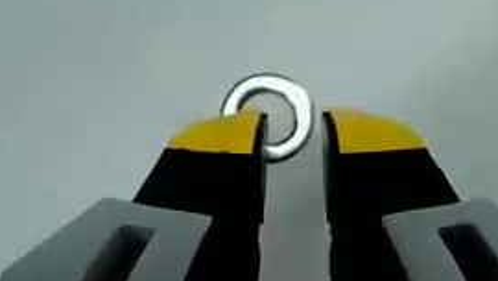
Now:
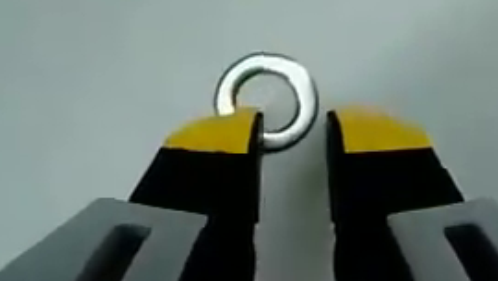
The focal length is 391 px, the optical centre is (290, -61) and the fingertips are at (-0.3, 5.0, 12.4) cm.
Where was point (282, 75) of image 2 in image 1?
[281, 94]
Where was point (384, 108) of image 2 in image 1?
[380, 113]
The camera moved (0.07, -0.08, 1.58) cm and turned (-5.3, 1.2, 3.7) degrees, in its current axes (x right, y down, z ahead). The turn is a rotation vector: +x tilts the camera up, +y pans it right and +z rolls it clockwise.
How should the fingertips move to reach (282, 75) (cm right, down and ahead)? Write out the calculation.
Same point in image 1: (281, 94)
Lens distortion: too large to triangulate
Estimated depth ≈ 13.6 cm
Right of the camera ≈ -0.3 cm
Down from the camera ≈ 4.9 cm
From the fingertips = (right, down, depth) - fingertips = (-0.3, 4.9, 13.6) - (-0.3, 5.0, 12.4) = (0.0, -0.1, 1.2) cm
Between the fingers? maybe
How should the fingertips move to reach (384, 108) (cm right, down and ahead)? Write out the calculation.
Same point in image 1: (380, 113)
Lens distortion: too large to triangulate
Estimated depth ≈ 13.0 cm
Right of the camera ≈ 3.4 cm
Down from the camera ≈ 6.1 cm
From the fingertips = (right, down, depth) - fingertips = (3.4, 6.1, 13.0) - (-0.3, 5.0, 12.4) = (3.7, 1.1, 0.6) cm
Between the fingers? maybe
